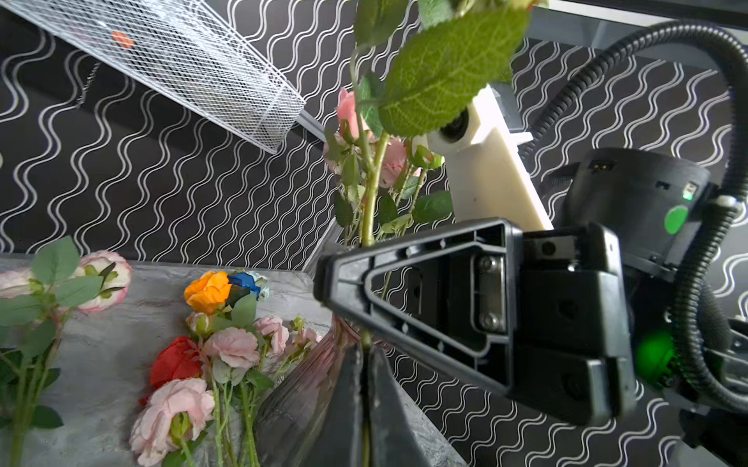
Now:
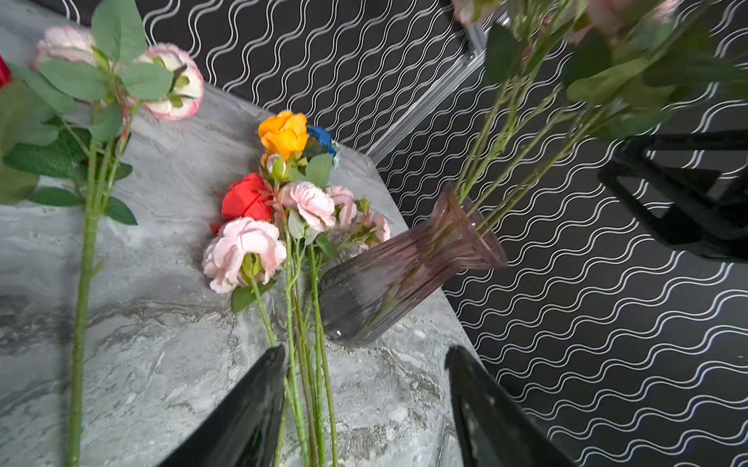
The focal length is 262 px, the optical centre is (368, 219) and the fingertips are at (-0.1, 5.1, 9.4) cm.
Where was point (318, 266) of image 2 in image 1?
[252, 402]
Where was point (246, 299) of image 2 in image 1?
[178, 462]
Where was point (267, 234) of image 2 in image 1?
[193, 390]
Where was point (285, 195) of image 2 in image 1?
[209, 347]
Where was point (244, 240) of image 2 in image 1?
[171, 403]
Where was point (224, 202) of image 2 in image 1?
[153, 372]
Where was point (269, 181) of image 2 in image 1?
[193, 339]
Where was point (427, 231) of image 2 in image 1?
[330, 340]
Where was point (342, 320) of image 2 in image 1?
[279, 449]
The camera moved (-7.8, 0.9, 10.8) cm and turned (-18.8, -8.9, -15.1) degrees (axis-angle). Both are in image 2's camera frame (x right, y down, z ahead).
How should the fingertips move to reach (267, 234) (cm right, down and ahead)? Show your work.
Match in image 1: (193, 390)
Lens distortion: small
Without the rotation = (193, 390) rotated by (18.8, 8.9, 15.1) degrees = (241, 243)
Shift in x = 241 − 267 = -26 px
Pixels from centre = 241 − 368 = -127 px
Depth = (focal length × move right − pixels from centre × move ahead) / shift = (262 × (-7.8) − (-127) × 10.8) / (-26) = (-2043.6 − (-1371.6)) / (-26) = -672 / (-26) = 25.8 cm
Right of the camera = (x − centre x) × depth / focal length = (267 − 368) × 25.8 / 262 = -9.9 cm
Down from the camera = (y − centre y) × depth / focal length = (234 − 219) × 25.8 / 262 = 1.5 cm
From the fingertips = (right, down, depth) − fingertips = (-9.9, 1.5, 25.8) − (-0.1, 5.1, 9.4) = (-9.8, -3.6, 16.4) cm
Would closing now pinch that exact spot? no
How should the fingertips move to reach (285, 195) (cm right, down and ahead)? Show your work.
Match in image 1: (209, 347)
Lens distortion: small
Without the rotation = (209, 347) rotated by (18.8, 8.9, 15.1) degrees = (256, 214)
Shift in x = 256 − 285 = -29 px
Pixels from centre = 256 − 368 = -112 px
Depth = (focal length × move right − pixels from centre × move ahead) / shift = (262 × (-7.8) − (-112) × 10.8) / (-29) = (-2043.6 − (-1209.6)) / (-29) = -834 / (-29) = 28.8 cm
Right of the camera ≈ -9.1 cm
Down from the camera ≈ -2.4 cm
From the fingertips = (right, down, depth) − fingertips = (-9.1, -2.4, 28.8) − (-0.1, 5.1, 9.4) = (-9.0, -7.5, 19.4) cm
Would closing now pinch that exact spot? no
